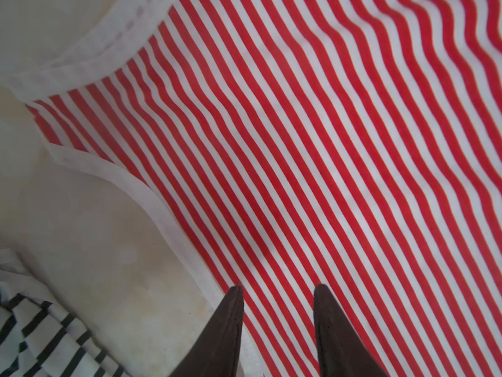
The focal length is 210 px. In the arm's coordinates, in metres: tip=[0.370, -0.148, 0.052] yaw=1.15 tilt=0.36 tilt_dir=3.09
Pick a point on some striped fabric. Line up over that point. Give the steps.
Striped fabric: pixel (349, 139)
Where the gripper would land: (281, 257)
Offset right in the image ≈ 0.040 m
Offset up in the image ≈ 0.070 m
Image right, in the arm's axes = (cos(yaw), sin(yaw)) = (cos(1.15), sin(1.15)) = (0.408, 0.913)
Image up, in the arm's axes = (-sin(yaw), cos(yaw)) = (-0.913, 0.408)
Move = offset right × image right + offset up × image up = 0.040 × (0.408, 0.913) + 0.070 × (-0.913, 0.408) = (-0.048, 0.065) m
Target = tip + move = (0.370, -0.148) + (-0.048, 0.065) = (0.322, -0.083) m
Length of the move = √((-0.048)² + 0.065²) = 0.081 m
Lined up before the move (within 0.02 m)? 0.081 ≥ 0.02, so no
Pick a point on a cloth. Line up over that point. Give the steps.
Cloth: pixel (29, 339)
Where the gripper would land: (281, 257)
Offset right in the image ≈ -0.161 m
Offset up in the image ≈ -0.049 m
Image right, in the arm's axes = (cos(yaw), sin(yaw)) = (cos(1.15), sin(1.15)) = (0.408, 0.913)
Image up, in the arm's axes = (-sin(yaw), cos(yaw)) = (-0.913, 0.408)
Move = offset right × image right + offset up × image up = -0.161 × (0.408, 0.913) + (-0.049) × (-0.913, 0.408) = (-0.021, -0.167) m
Target = tip + move = (0.370, -0.148) + (-0.021, -0.167) = (0.349, -0.315) m
Length of the move = √((-0.021)² + (-0.167)²) = 0.168 m
Lined up before the move (within 0.02 m)? 0.168 ≥ 0.02, so no
